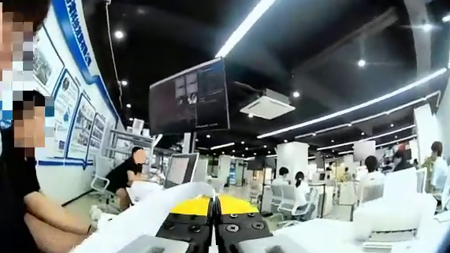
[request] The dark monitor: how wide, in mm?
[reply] 340
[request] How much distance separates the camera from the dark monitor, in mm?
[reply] 859
